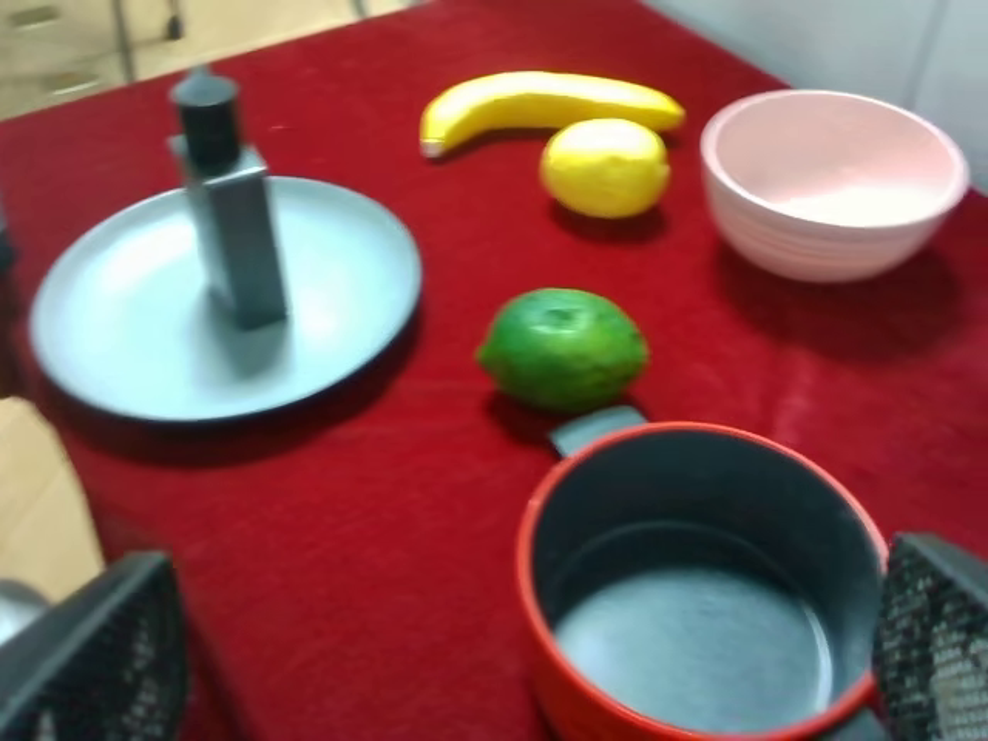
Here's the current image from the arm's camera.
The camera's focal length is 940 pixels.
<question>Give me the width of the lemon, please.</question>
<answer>approximately 0.086 m</answer>
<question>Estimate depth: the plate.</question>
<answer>approximately 0.547 m</answer>
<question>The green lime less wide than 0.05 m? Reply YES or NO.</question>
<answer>NO</answer>
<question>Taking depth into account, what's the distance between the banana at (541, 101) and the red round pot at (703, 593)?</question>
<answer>approximately 0.419 m</answer>
